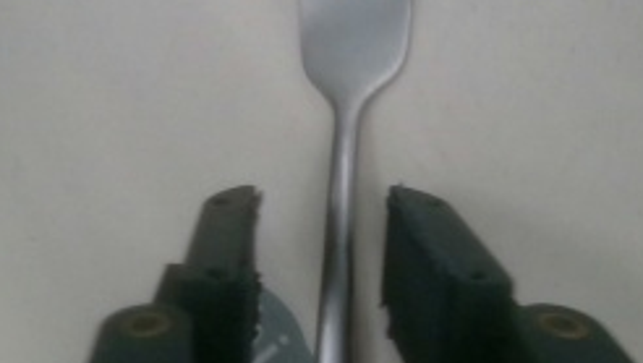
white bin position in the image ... No white bin visible
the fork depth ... 122 millimeters
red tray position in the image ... Can't see any red tray
